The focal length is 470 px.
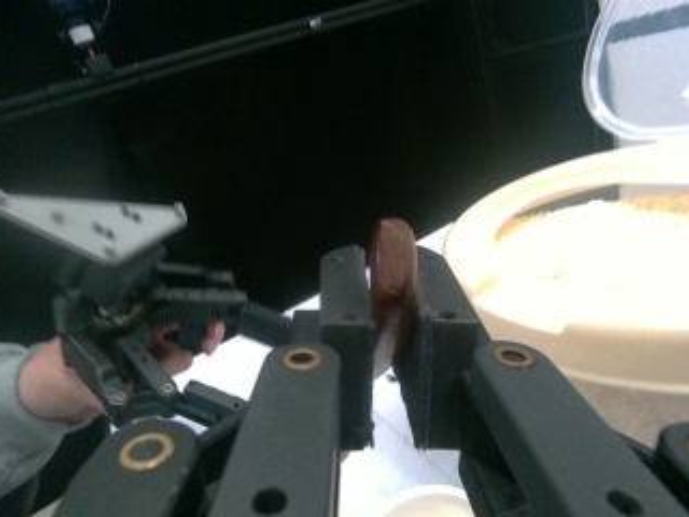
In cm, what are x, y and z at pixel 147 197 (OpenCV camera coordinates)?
(-45.0, -14.0, 105.8)

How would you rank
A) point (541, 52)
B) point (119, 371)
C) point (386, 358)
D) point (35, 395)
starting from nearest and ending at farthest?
point (386, 358) → point (119, 371) → point (35, 395) → point (541, 52)

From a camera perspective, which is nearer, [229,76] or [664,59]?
[664,59]

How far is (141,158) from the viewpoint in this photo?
3.388 feet

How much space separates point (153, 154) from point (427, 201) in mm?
803

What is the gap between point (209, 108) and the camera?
108.2cm

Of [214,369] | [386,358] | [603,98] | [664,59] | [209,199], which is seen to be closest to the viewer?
[386,358]

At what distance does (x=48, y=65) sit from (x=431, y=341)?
3.622 feet

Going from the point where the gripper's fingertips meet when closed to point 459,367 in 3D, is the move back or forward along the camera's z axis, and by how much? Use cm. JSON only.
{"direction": "back", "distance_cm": 3.4}

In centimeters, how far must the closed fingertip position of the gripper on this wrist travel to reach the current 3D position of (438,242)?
52.9

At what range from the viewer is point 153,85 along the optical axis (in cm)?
101.2

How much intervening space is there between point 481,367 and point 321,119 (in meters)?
1.220

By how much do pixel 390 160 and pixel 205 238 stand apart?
57.1cm

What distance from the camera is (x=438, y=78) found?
4.528ft

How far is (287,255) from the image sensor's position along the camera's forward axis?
126.9cm

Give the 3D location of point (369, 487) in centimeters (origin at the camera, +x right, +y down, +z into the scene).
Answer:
(1.6, 15.0, 30.6)

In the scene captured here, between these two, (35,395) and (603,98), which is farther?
(35,395)

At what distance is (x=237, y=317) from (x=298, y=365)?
234 millimetres

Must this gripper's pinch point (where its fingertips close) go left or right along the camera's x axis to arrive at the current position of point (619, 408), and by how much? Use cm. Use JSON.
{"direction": "right", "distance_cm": 9.1}

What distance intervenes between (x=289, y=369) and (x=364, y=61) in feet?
4.274

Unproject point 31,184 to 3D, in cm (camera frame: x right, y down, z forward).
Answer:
(-64.1, -15.2, 94.0)

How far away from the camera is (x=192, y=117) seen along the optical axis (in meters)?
1.067

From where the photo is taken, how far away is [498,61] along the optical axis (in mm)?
1360

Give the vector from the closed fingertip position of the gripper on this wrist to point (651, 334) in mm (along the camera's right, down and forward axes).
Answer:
(87, 17, 31)

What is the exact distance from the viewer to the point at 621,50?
28.0 centimetres

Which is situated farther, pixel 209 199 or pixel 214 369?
pixel 209 199

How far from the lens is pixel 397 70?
1.306 metres
